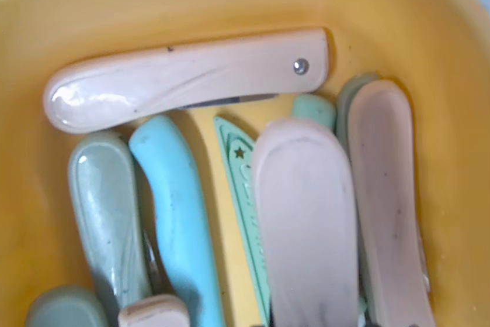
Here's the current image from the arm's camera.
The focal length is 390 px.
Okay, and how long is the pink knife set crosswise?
approx. 3.9 inches

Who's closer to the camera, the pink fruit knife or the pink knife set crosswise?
the pink fruit knife

